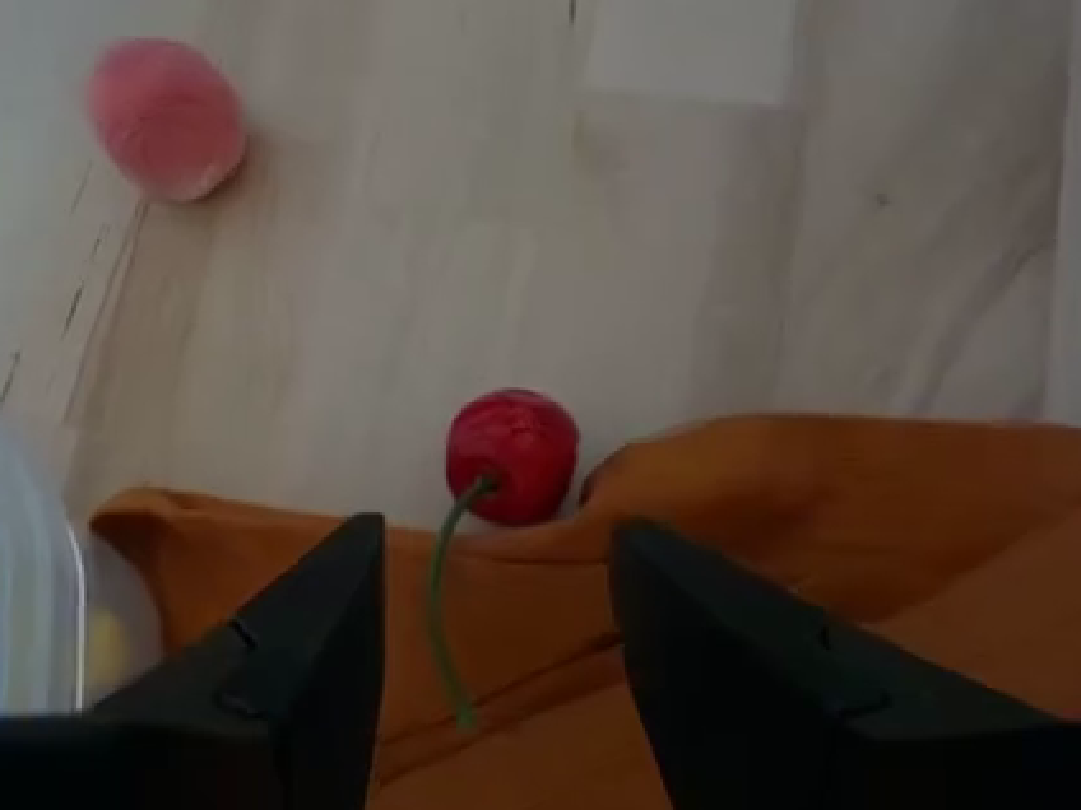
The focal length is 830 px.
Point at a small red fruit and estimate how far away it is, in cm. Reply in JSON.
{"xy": [513, 434], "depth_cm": 14.1}
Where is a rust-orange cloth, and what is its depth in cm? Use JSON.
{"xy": [1023, 543], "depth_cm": 13.0}
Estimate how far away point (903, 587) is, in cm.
13.6
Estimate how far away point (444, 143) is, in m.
0.18
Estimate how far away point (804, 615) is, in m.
0.08
